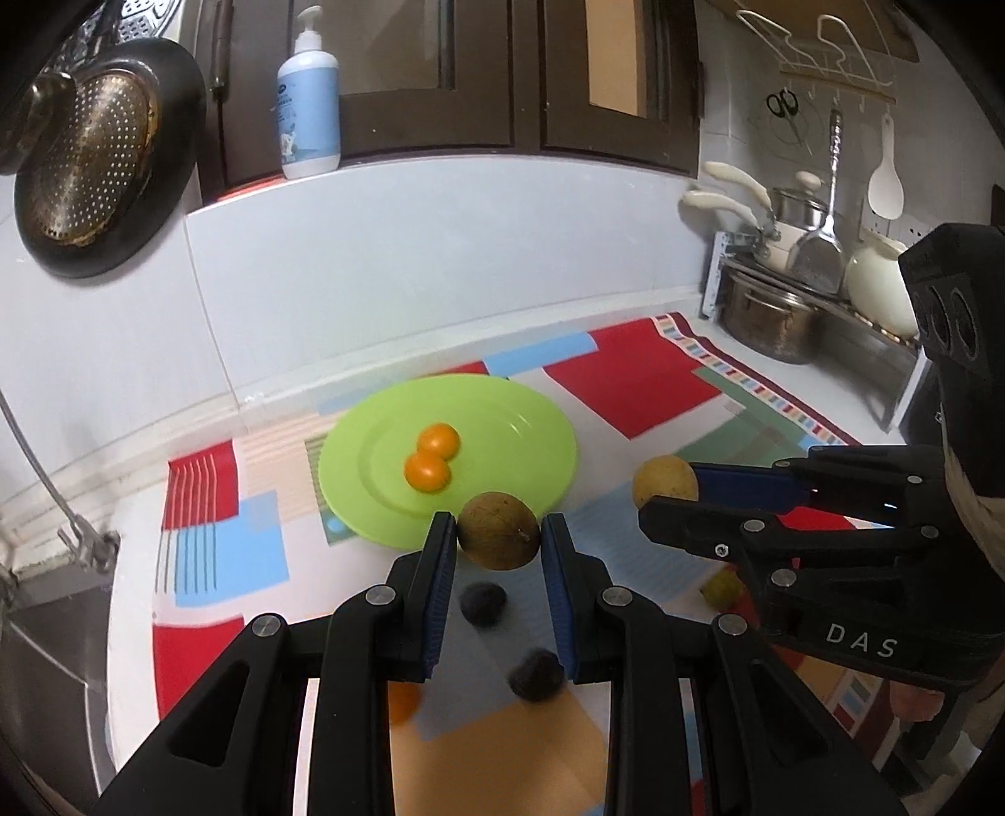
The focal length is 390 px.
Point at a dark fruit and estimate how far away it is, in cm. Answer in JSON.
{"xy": [483, 602], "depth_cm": 20.5}
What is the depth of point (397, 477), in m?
0.309
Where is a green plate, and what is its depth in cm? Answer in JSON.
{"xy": [518, 443], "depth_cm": 33.9}
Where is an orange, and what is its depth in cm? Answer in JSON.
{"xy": [441, 440], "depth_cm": 31.1}
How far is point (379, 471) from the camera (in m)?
0.314
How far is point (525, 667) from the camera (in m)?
0.173
